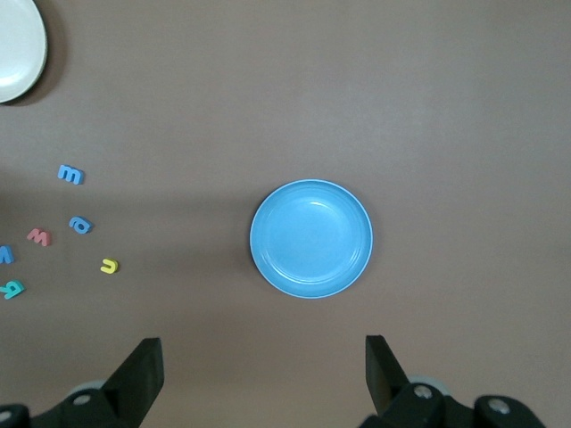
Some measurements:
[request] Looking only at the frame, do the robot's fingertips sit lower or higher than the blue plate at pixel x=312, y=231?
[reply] The robot's fingertips are lower in the frame.
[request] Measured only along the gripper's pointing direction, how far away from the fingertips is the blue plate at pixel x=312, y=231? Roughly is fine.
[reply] 41 cm or so.
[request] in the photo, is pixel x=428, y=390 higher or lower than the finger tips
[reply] Pixel x=428, y=390 is lower in the photo.
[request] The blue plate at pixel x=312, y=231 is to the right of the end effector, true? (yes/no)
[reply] Yes.
